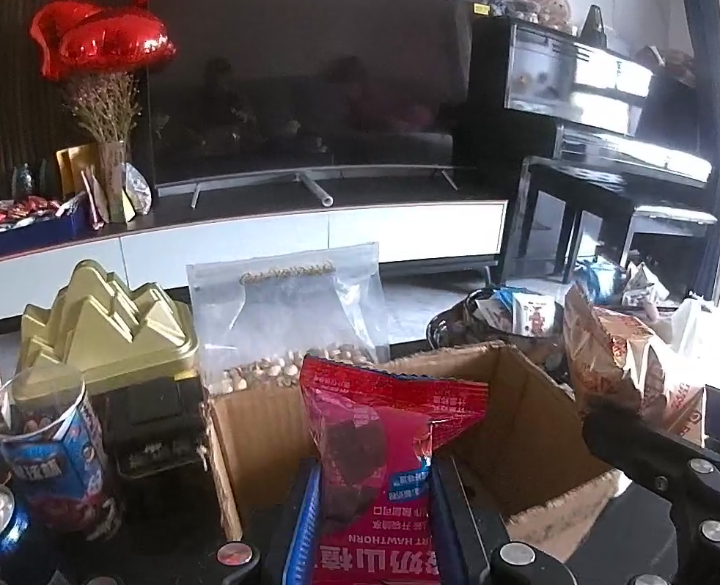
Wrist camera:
> From the glossy red hawthorn snack bag at x=380, y=482, how far is the open corrugated cardboard box at x=534, y=438?
roughly 25.7 cm
> How far away does the glossy red hawthorn snack bag at x=380, y=482 sit from the point where this was shot?
roughly 10.6 cm
> What's the range from the camera to the open corrugated cardboard box at x=534, y=438?
roughly 31.7 cm
> please estimate depth for pixel x=556, y=473
roughly 29.3 cm
> Please tell me whether pixel x=6, y=539 or pixel x=322, y=9 is farther from the camera.
pixel x=322, y=9
